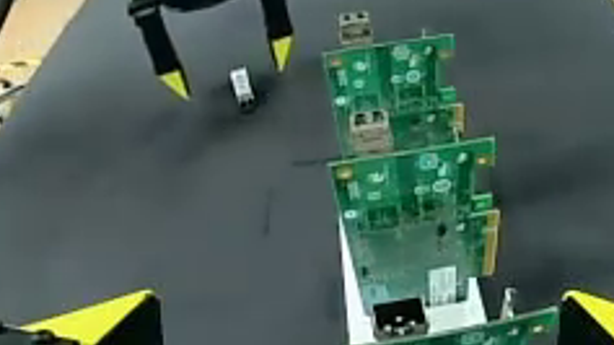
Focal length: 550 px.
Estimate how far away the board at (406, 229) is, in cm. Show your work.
Actual span ≈ 6.7 cm
Edges: (348, 238), (499, 215)
Apparent span = √((499 − 348)² + (238 − 215)²) = 153 px
Distance = focal length × actual span ÷ apparent span = 550 × 6.7 ÷ 153 = 24.1 cm
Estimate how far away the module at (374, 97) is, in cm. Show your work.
Actual span ≈ 6.0 cm
Edges: (332, 104), (448, 87)
Apparent span = √((448 − 332)² + (104 − 87)²) = 117 px
Distance = focal length × actual span ÷ apparent span = 550 × 6.0 ÷ 117 = 28.2 cm
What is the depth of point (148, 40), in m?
0.44
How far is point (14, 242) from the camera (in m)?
0.38
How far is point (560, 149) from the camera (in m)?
0.40
